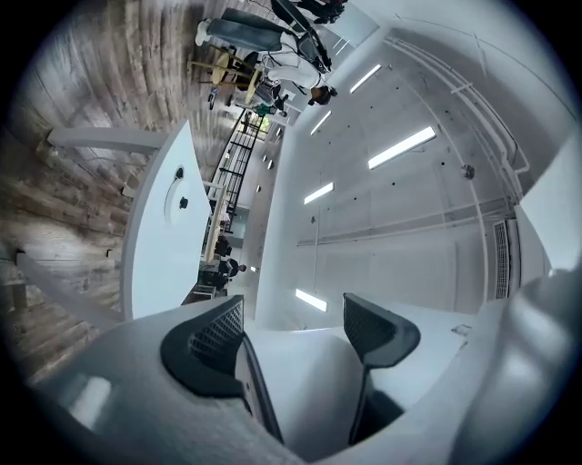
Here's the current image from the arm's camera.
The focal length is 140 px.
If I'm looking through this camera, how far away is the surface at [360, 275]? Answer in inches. About 95.4 inches.
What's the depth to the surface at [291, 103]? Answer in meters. About 4.274 meters.
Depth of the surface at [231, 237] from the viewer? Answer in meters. Approximately 6.219 meters.
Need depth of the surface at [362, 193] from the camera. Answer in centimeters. Looks like 293.2 centimeters.
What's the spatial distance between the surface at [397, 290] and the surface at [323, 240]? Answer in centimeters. roughly 216.9 centimeters
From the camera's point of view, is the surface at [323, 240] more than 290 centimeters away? yes
